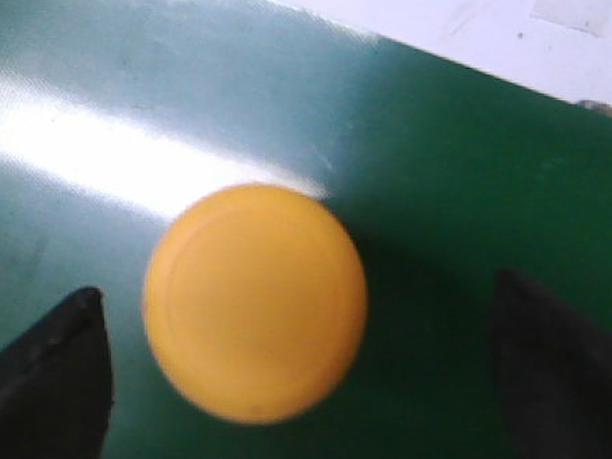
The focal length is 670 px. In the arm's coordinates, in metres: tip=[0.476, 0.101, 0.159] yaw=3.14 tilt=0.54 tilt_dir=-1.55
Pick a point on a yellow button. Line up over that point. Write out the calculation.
Yellow button: at (255, 308)
Where the gripper would land: (307, 331)
Error right in the image ≈ -0.009 m
Error up in the image ≈ 0.005 m
Image right, in the arm's axes = (cos(yaw), sin(yaw)) = (cos(3.14), sin(3.14)) = (-1.000, 0.002)
Image up, in the arm's axes = (-sin(yaw), cos(yaw)) = (-0.002, -1.000)
Move = error right × image right + error up × image up = -0.009 × (-1.000, 0.002) + 0.005 × (-0.002, -1.000) = (0.009, -0.005) m
Goal = tip + move = (0.476, 0.101) + (0.009, -0.005) = (0.485, 0.096) m
Distance to move = √(0.009² + (-0.005)²) = 0.010 m
Lined up already (within 0.02 m)? 0.010 < 0.02, so yes
